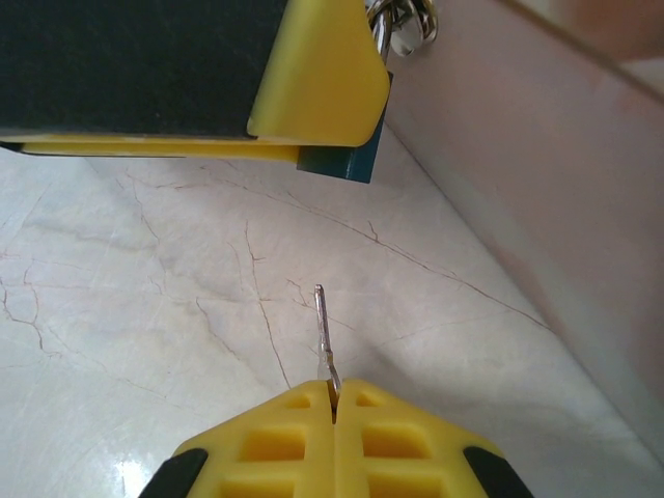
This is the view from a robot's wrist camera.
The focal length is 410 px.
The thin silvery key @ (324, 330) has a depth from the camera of 11.5 cm.
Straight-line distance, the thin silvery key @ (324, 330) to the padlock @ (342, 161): 5.1 cm.
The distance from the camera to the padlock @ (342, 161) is 8.4 cm.
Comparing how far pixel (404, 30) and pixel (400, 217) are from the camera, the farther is pixel (400, 217).
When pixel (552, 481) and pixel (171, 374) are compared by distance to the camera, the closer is pixel (552, 481).
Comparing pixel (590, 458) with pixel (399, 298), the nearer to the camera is pixel (590, 458).
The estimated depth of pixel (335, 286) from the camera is 12.1 cm.
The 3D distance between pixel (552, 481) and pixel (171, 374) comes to 10.1 cm.
